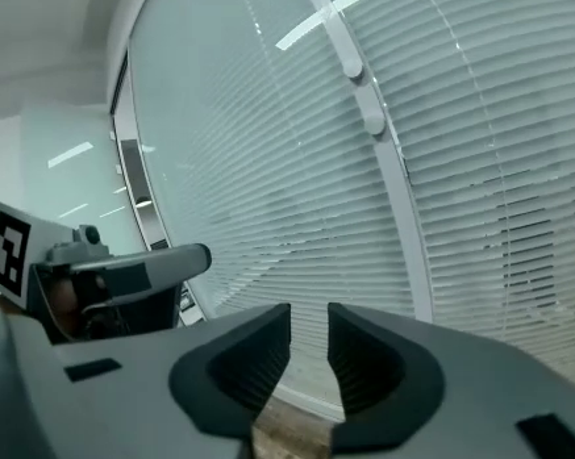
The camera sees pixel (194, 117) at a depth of 58.3 cm.
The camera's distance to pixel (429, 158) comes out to 25.8 cm.
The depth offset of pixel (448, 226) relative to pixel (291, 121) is -11.4 cm.
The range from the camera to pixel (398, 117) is 26.2 cm.
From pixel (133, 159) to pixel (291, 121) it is 260.4 cm.
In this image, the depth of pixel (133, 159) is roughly 205.2 cm.
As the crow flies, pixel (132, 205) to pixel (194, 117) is 163.4 cm.
